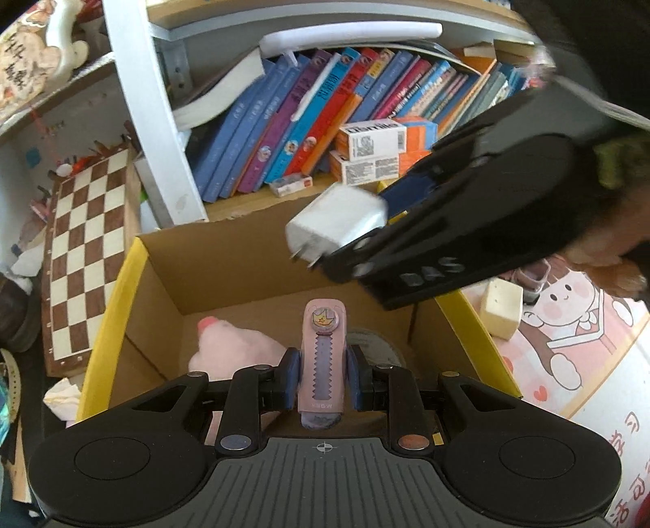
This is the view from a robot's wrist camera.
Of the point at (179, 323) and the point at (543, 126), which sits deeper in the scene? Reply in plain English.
Of the two, the point at (179, 323) and the point at (543, 126), the farther is the point at (179, 323).

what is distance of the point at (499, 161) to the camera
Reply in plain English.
As far as I can tell, the point at (499, 161) is 8.2 centimetres from the camera.

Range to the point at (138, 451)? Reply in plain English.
From the viewpoint of this photo, the point at (138, 451) is 5.0 centimetres away.

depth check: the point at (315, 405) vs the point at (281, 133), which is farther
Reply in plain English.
Of the point at (315, 405) and the point at (281, 133), the more distant from the viewpoint is the point at (281, 133).

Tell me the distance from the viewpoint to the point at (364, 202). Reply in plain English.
In camera coordinates, the point at (364, 202) has a depth of 18.0 centimetres.

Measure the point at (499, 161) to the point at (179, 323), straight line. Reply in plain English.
The point at (499, 161) and the point at (179, 323) are 32.4 centimetres apart.

